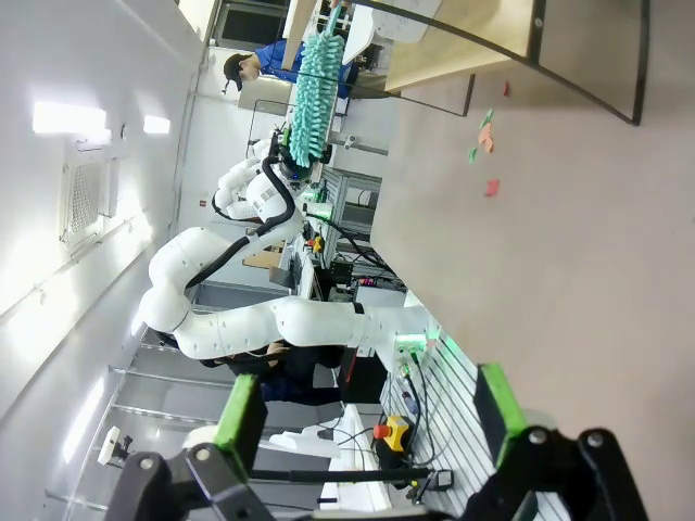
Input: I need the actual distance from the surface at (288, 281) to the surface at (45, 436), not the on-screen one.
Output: 2.37 metres
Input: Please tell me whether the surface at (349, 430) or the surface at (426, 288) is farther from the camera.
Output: the surface at (349, 430)
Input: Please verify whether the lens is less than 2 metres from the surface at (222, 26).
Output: no
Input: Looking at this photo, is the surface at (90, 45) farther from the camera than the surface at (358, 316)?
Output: yes
